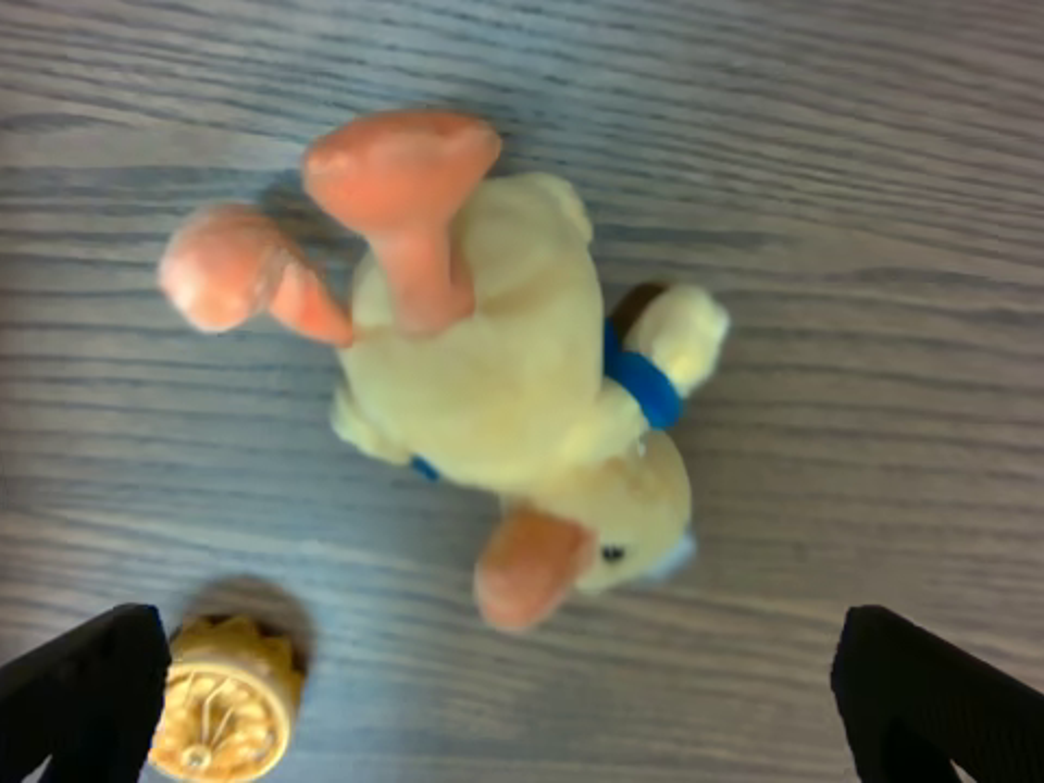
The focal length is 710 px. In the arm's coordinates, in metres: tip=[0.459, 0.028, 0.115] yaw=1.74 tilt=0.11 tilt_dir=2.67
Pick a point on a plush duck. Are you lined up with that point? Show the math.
Plush duck: pixel (512, 392)
Going straight down, the gripper lands at: (471, 441)
Error right in the picture ≈ 0.009 m
Error up in the picture ≈ 0.012 m
Picture right, in the arm's axes = (cos(yaw), sin(yaw)) = (cos(1.74), sin(1.74)) = (-0.168, 0.986)
Picture up, in the arm's axes = (-sin(yaw), cos(yaw)) = (-0.986, -0.168)
Move = error right × picture right + error up × picture up = 0.009 × (-0.168, 0.986) + 0.012 × (-0.986, -0.168) = (-0.013, 0.007) m
Goal = tip + move = (0.459, 0.028) + (-0.013, 0.007) = (0.446, 0.035) m
Length of the move = √((-0.013)² + 0.007²) = 0.015 m
Lined up (within 0.02 m)? 0.015 < 0.02, so yes
